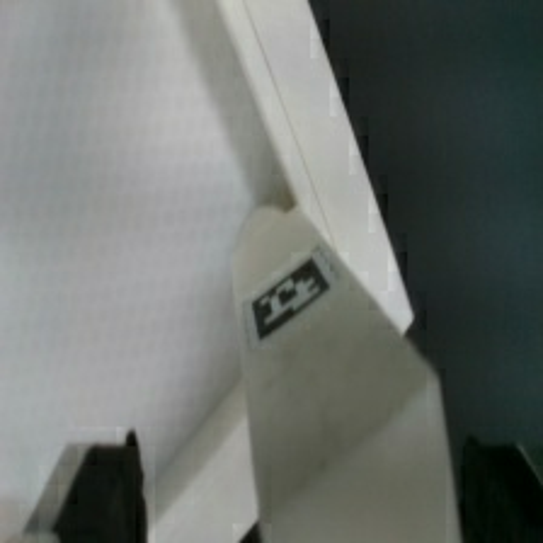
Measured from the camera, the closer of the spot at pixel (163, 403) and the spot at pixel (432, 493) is the spot at pixel (432, 493).
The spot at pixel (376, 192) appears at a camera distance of 19.3 cm.
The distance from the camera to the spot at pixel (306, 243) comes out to 12.9 cm.
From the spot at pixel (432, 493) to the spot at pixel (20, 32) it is 17.9 cm.
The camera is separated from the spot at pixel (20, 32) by 15.8 cm.
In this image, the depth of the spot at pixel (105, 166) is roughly 17.0 cm.
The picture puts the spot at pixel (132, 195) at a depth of 17.3 cm.
